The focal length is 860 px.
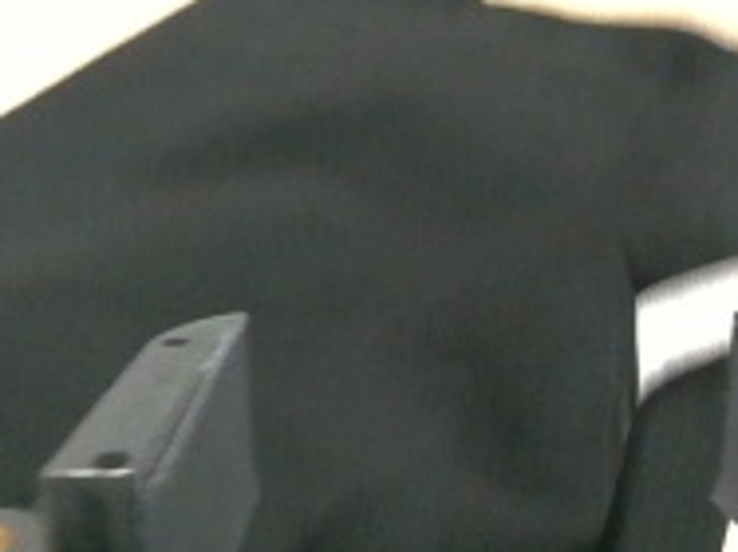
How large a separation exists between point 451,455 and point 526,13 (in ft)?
0.689

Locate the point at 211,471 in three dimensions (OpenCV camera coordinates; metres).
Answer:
(-0.016, 0.020, 0.088)

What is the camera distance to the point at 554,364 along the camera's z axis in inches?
8.33

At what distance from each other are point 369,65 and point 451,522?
17.3cm

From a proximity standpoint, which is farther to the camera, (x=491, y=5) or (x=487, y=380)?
(x=491, y=5)

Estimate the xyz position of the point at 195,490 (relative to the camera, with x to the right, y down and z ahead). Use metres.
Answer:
(-0.017, 0.021, 0.083)

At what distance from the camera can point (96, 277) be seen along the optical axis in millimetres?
223

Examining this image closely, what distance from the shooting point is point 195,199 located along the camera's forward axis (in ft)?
0.808

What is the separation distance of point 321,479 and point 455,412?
0.037 metres

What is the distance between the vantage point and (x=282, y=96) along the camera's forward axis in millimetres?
279

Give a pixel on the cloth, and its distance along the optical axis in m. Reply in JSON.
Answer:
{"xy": [179, 195], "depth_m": 0.247}

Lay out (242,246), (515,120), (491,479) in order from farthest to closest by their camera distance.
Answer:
(515,120) > (242,246) > (491,479)

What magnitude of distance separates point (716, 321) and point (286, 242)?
0.394ft

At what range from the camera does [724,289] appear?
0.788 feet

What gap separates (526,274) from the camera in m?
0.232

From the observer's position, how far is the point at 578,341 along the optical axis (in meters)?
0.217

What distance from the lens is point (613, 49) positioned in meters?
0.325

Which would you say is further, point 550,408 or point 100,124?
point 100,124
